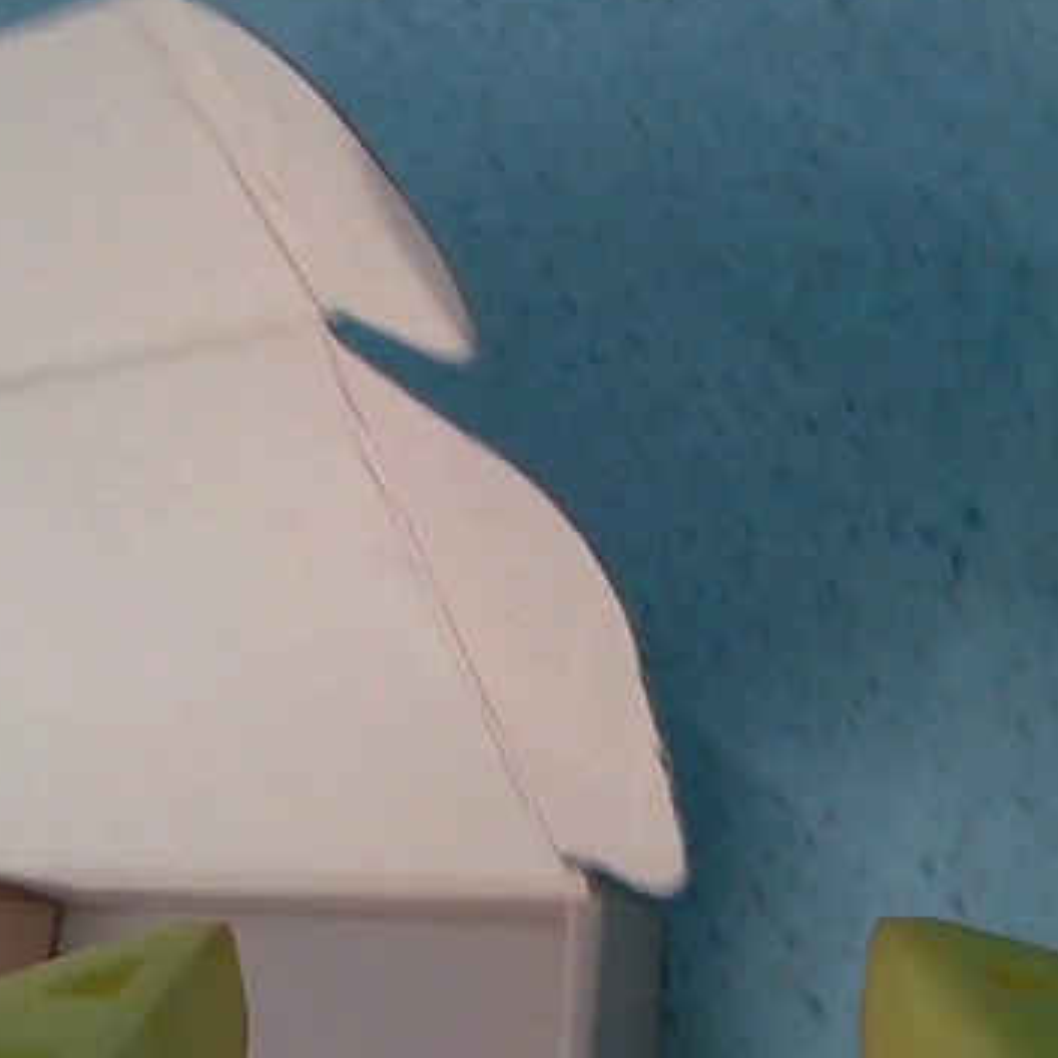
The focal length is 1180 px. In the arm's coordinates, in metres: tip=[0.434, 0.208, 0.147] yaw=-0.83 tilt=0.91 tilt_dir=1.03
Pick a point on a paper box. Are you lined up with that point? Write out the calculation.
Paper box: at (10, 545)
Where the gripper would land if lowered vertically: (809, 1008)
Error right in the image ≈ -0.096 m
Error up in the image ≈ 0.063 m
Image right, in the arm's axes = (cos(yaw), sin(yaw)) = (cos(-0.83), sin(-0.83)) = (0.675, -0.738)
Image up, in the arm's axes = (-sin(yaw), cos(yaw)) = (0.738, 0.675)
Move = error right · image right + error up · image up = -0.096 · (0.675, -0.738) + 0.063 · (0.738, 0.675) = (-0.018, 0.113) m
New position = tip + move = (0.434, 0.208) + (-0.018, 0.113) = (0.416, 0.321) m
Length of the move = √((-0.018)² + 0.113²) = 0.114 m
Lined up (within 0.02 m)? 0.114 ≥ 0.02, so no
